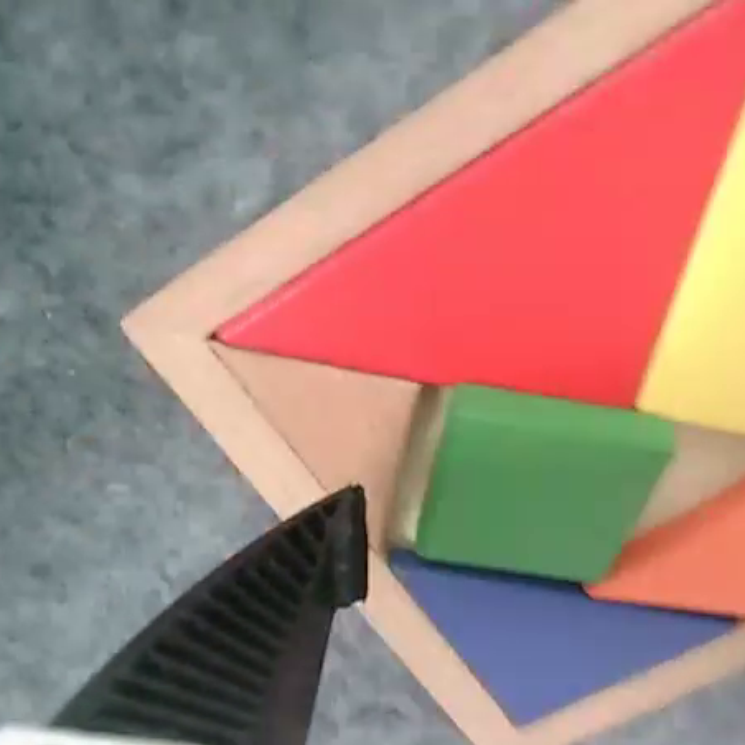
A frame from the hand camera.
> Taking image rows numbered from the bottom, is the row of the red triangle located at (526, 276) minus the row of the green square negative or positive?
positive
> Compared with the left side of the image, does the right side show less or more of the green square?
more
